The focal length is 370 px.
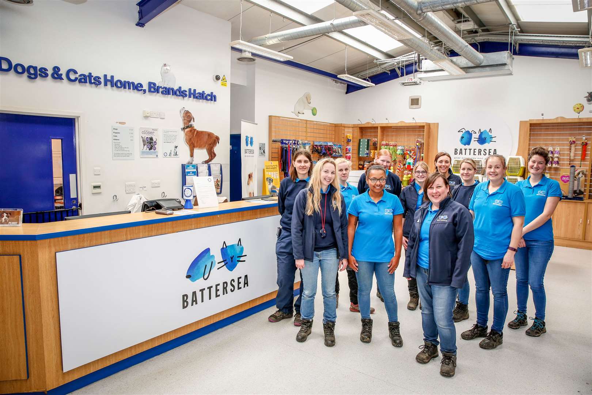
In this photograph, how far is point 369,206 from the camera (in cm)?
309

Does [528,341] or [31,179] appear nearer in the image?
[528,341]

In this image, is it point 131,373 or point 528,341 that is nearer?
point 131,373

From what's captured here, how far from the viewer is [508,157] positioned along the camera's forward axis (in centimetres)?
791

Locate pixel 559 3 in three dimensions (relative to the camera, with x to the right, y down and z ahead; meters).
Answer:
(3.95, -2.90, 5.58)

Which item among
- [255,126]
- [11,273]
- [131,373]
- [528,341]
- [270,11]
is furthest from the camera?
[255,126]

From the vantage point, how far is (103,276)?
8.57 feet

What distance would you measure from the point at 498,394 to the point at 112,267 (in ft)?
9.37

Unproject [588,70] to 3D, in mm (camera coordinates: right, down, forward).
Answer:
(5646, -2451, 7195)

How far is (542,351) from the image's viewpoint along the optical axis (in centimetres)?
321

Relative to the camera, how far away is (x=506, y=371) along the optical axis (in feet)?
9.45

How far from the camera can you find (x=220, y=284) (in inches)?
136

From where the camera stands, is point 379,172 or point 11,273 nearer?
point 11,273

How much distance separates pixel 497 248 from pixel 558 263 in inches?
160

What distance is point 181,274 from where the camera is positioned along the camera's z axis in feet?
10.2

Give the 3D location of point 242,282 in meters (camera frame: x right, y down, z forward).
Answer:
(-0.53, 0.83, 3.66)

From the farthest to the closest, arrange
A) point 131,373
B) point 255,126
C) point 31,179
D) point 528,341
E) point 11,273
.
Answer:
1. point 255,126
2. point 31,179
3. point 528,341
4. point 131,373
5. point 11,273

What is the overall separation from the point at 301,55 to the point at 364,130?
2914mm

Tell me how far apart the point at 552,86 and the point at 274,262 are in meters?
7.14

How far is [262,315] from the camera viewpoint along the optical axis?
383 centimetres

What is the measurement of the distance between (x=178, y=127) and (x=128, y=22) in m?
1.61

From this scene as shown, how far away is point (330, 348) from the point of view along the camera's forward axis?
318 cm

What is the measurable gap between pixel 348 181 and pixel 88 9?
21.1 feet
